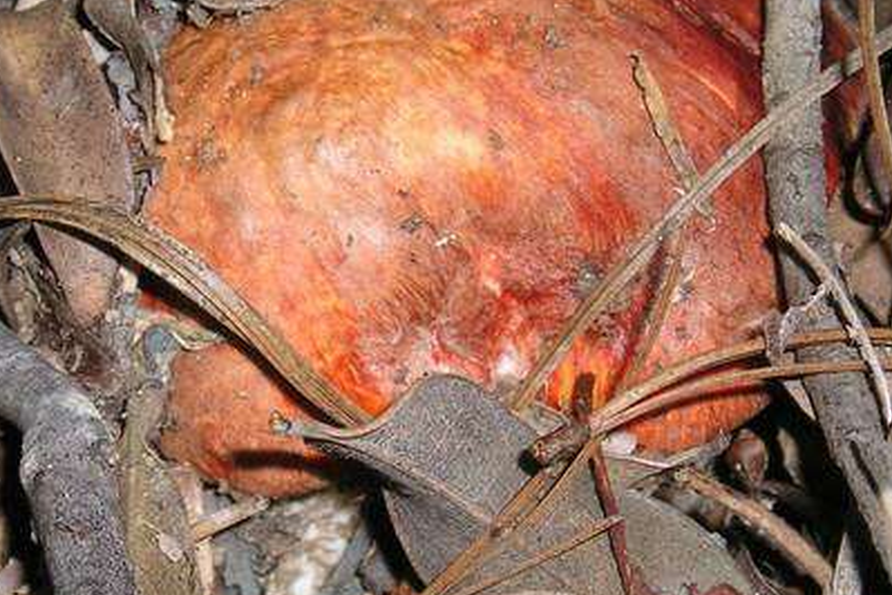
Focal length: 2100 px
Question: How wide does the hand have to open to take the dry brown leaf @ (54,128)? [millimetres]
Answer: The dry brown leaf @ (54,128) has a width of 17 millimetres.

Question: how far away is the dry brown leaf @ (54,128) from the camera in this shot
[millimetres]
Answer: From the lens, the dry brown leaf @ (54,128) is about 302 millimetres away.

